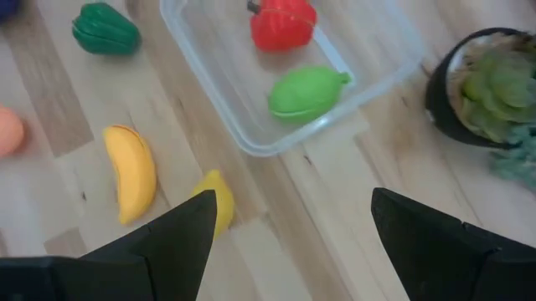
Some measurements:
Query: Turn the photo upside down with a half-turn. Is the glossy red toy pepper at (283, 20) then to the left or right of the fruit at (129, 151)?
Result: left
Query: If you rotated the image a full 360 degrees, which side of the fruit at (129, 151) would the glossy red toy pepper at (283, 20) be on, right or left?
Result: right
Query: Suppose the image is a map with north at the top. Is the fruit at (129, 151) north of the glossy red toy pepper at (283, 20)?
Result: no
